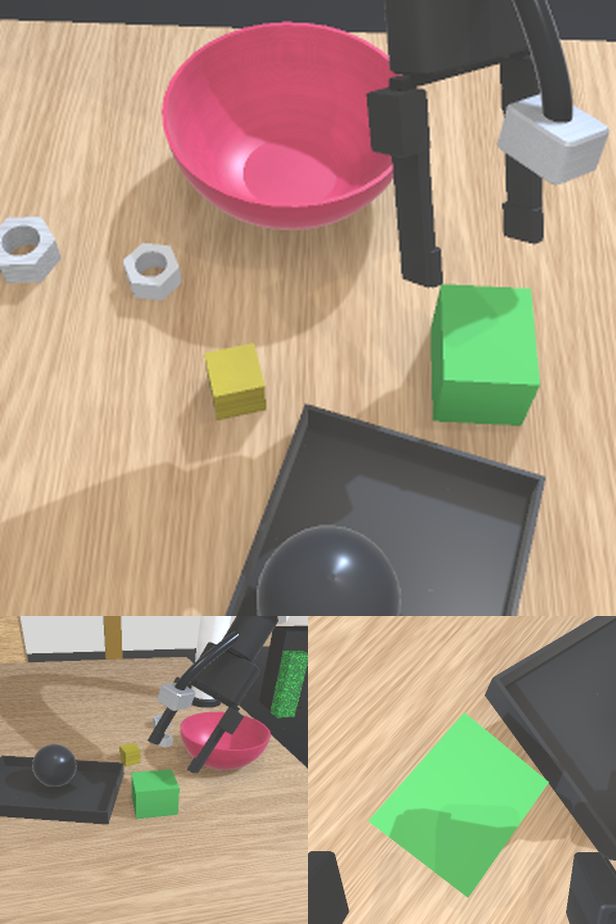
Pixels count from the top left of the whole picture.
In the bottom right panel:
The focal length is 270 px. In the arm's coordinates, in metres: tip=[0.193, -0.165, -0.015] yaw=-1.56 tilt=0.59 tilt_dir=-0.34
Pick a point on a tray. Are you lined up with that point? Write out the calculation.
Tray: at (605, 711)
Where the gripper would land: (447, 869)
Offset right in the image ≈ 0.120 m
Offset up in the image ≈ 0.106 m
Image right, in the arm's axes = (cos(yaw), sin(yaw)) = (cos(-1.56), sin(-1.56)) = (0.011, -1.000)
Image up, in the arm's axes = (-sin(yaw), cos(yaw)) = (1.000, 0.011)
Move = offset right × image right + offset up × image up = 0.120 × (0.011, -1.000) + 0.106 × (1.000, 0.011) = (0.107, -0.119) m
Target = tip + move = (0.193, -0.165) + (0.107, -0.119) = (0.300, -0.284) m
Distance to move = √(0.107² + (-0.119)²) = 0.160 m
Lined up (within 0.02 m)? 0.160 ≥ 0.02, so no
